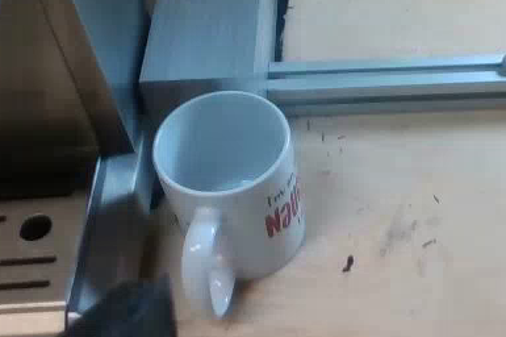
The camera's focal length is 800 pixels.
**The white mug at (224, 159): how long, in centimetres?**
Estimated 12.1 cm.

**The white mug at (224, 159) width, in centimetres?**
7.3 cm, roughly.

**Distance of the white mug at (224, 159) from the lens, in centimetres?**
It's about 53.6 cm away.

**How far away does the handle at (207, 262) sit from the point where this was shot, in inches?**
Roughly 17.7 in from the viewpoint.

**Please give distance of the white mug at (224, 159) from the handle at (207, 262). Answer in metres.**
It's about 0.103 m.

